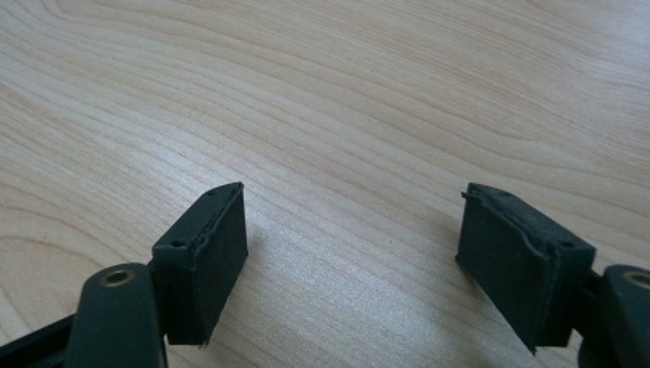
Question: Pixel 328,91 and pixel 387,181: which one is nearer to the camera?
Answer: Looks like pixel 387,181.

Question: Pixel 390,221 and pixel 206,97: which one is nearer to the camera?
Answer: Looks like pixel 390,221.

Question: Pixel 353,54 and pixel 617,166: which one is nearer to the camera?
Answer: Looks like pixel 617,166.

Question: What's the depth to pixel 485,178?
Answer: The camera is 118mm from pixel 485,178.

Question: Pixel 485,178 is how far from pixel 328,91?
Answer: It comes to 70mm.

